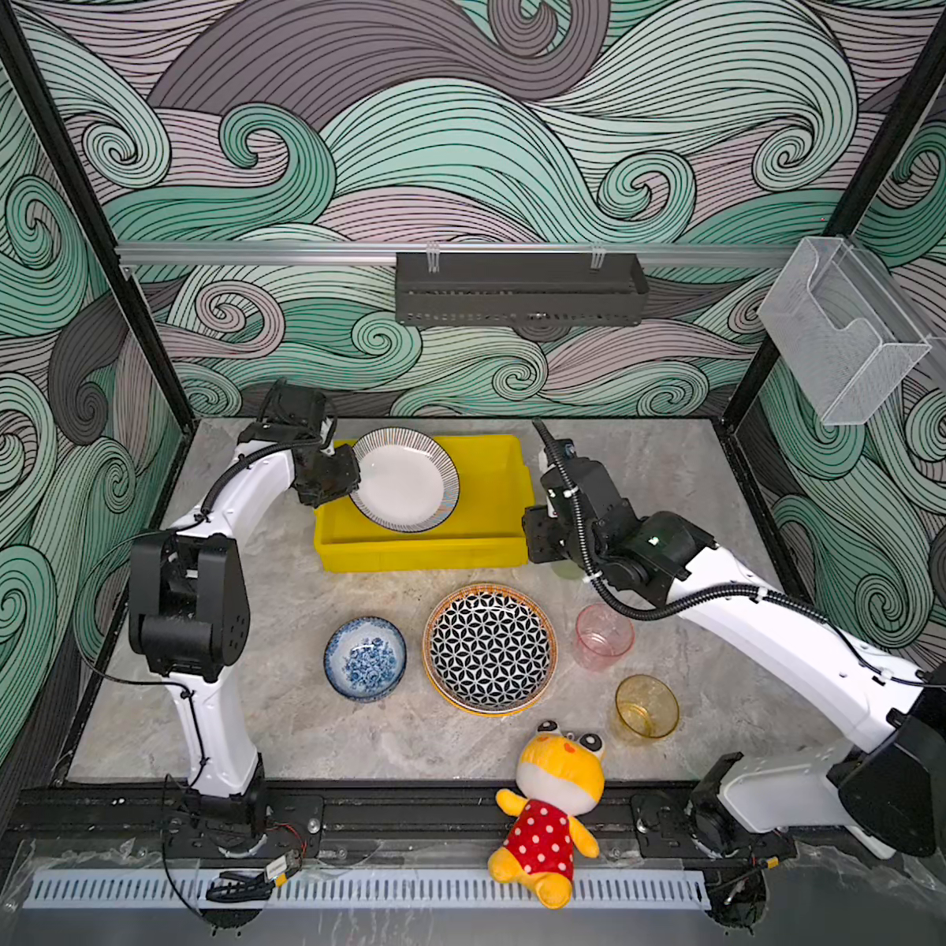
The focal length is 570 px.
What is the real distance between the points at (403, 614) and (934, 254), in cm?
91.9
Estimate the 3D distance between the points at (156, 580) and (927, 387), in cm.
99.0
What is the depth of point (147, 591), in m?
0.517
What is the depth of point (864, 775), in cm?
42.8
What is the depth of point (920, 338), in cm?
75.7
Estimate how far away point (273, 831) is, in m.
0.740
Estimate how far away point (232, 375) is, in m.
1.187
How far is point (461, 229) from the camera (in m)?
0.954
